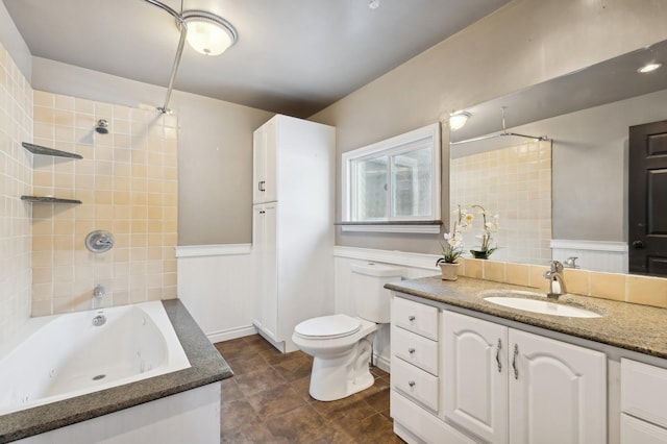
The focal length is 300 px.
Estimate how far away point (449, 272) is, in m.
1.740
